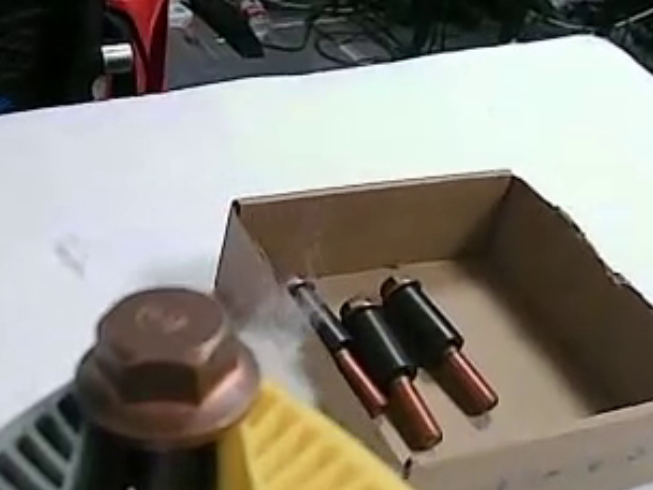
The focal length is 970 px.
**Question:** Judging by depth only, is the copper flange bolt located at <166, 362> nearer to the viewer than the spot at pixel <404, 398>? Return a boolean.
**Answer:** True

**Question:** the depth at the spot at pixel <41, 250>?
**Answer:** 38.6 centimeters.

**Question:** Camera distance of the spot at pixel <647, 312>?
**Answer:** 40.0 centimeters.

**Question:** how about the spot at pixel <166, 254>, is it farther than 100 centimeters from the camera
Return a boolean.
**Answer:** False

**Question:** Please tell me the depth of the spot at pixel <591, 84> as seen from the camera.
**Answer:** 65.0 centimeters.

